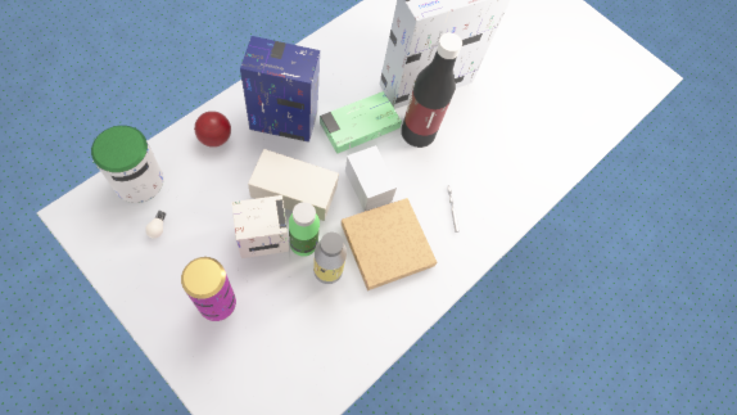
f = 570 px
Between the bottle at pixel column 432, row 94 and the spot at pixel column 75, row 31, the one lying at greater depth is the spot at pixel column 75, row 31.
Measured from the camera, the block at pixel column 370, row 177 is 0.856 m away.
A string stretched from the bottle at pixel column 432, row 94 to the block at pixel column 370, row 177 would measure 0.154 m.
The spot at pixel column 557, row 238 has a depth from the camera of 1.806 m.
The estimated distance from the box at pixel column 261, row 226 to the spot at pixel column 311, row 248 is 0.088 m.
Along the camera's viewing axis, the box at pixel column 261, row 226 is 0.776 m out.
The spot at pixel column 557, row 238 lies at a distance from the spot at pixel column 253, row 112 of about 1.238 m.
Depth-wise, the spot at pixel column 167, row 113 exceeds the spot at pixel column 253, row 112 by 0.959 m.
